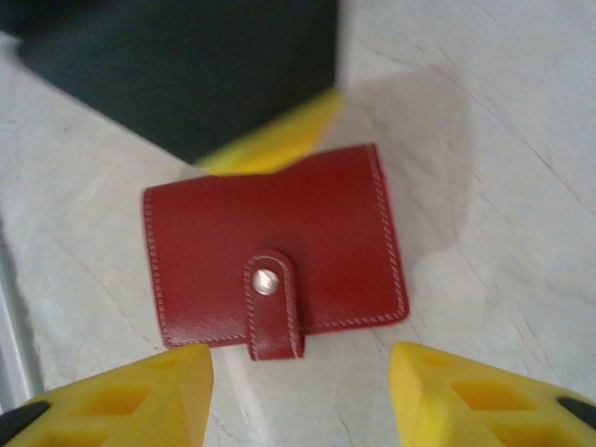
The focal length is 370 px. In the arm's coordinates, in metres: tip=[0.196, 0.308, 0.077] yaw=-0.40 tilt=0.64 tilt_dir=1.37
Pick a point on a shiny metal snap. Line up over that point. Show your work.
Shiny metal snap: at (265, 281)
Going straight down, the gripper lands at: (318, 335)
Gap right in the image ~ -0.020 m
Gap up in the image ~ 0.021 m
Image right, in the arm's axes = (cos(yaw), sin(yaw)) = (cos(-0.40), sin(-0.40)) = (0.921, -0.389)
Image up, in the arm's axes = (-sin(yaw), cos(yaw)) = (0.389, 0.921)
Move = gap right * image right + gap up * image up = -0.020 * (0.921, -0.389) + 0.021 * (0.389, 0.921) = (-0.010, 0.027) m
New position = tip + move = (0.196, 0.308) + (-0.010, 0.027) = (0.186, 0.335) m
Distance to move = sqrt((-0.010)**2 + 0.027**2) = 0.029 m
Lined up to begin with (within 0.02 m)? 0.029 >= 0.02, so no
